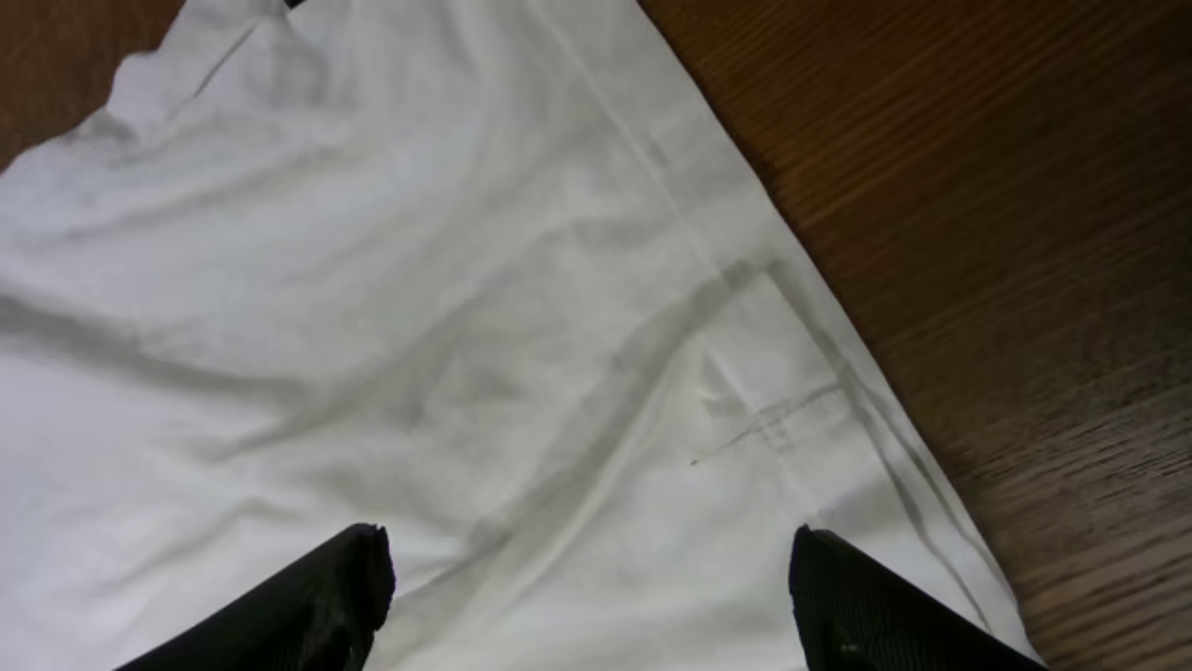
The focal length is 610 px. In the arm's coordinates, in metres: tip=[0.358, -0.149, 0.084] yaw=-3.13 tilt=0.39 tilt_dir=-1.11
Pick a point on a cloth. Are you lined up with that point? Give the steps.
Cloth: pixel (416, 297)
Spot straight below the gripper: (645, 424)
Gap right in the picture ≈ -0.077 m
Gap up in the picture ≈ 0.039 m
Picture right, in the arm's axes = (cos(yaw), sin(yaw)) = (cos(-3.13), sin(-3.13)) = (-1.000, -0.012)
Picture up, in the arm's axes = (-sin(yaw), cos(yaw)) = (0.012, -1.000)
Move = gap right × picture right + gap up × picture up = -0.077 × (-1.000, -0.012) + 0.039 × (0.012, -1.000) = (0.077, -0.038) m
Goal = tip + move = (0.358, -0.149) + (0.077, -0.038) = (0.435, -0.187) m
Length of the move = √(0.077² + (-0.038)²) = 0.086 m
Lined up (within 0.02 m)? 0.086 ≥ 0.02, so no
